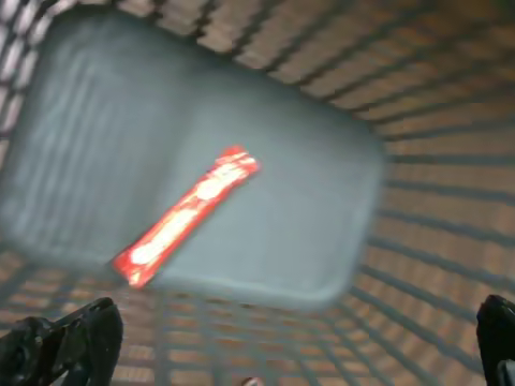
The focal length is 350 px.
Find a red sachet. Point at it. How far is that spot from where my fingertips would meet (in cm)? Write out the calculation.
Where the fingertips would meet: pixel (297, 316), depth ≈ 9.5 cm
Red sachet: pixel (142, 258), depth ≈ 32.1 cm
Forward = object depth − fingertip depth = 32.1 − 9.5 = 22.6 cm
Right of the fingertips ≈ -14.6 cm
Down from the fingertips ≈ 2.7 cm
Total distance = √(forward² + right² + down²) = √(22.6² + (-14.6)² + 2.7²) = 27.0 cm
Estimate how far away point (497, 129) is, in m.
0.276
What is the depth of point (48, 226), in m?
0.293
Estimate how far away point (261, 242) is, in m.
0.367
